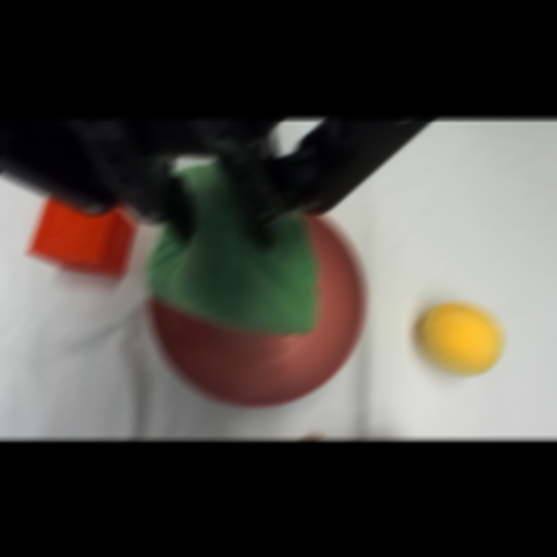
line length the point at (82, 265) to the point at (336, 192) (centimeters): 26
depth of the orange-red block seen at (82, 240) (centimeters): 25
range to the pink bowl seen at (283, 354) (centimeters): 29
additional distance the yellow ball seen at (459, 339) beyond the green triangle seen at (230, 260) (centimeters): 12
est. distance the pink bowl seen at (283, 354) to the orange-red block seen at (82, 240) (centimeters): 20
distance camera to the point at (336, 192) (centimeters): 10
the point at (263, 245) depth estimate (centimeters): 15
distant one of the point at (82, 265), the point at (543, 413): point at (543, 413)
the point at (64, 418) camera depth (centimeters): 27
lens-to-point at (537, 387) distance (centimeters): 32
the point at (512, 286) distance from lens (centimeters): 35
